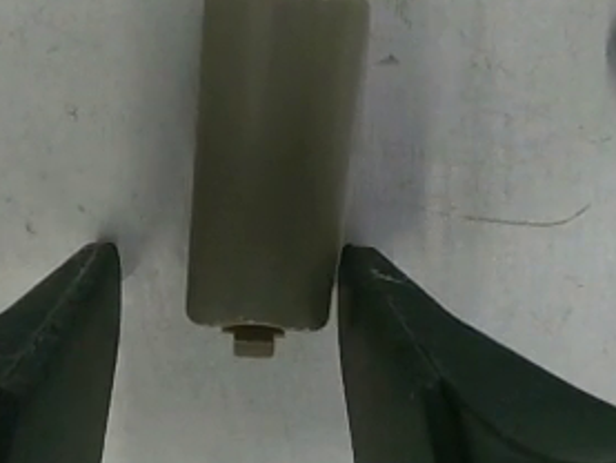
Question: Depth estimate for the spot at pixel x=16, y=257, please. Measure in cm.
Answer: 14.8 cm.

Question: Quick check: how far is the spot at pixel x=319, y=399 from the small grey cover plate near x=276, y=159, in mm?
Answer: 56 mm.

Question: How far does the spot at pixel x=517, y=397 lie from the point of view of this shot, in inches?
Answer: 3.3 in.

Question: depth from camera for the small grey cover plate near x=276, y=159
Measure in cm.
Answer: 13.3 cm.

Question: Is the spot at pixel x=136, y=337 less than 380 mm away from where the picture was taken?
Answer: Yes.

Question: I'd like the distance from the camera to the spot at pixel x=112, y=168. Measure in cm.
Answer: 14.0 cm.

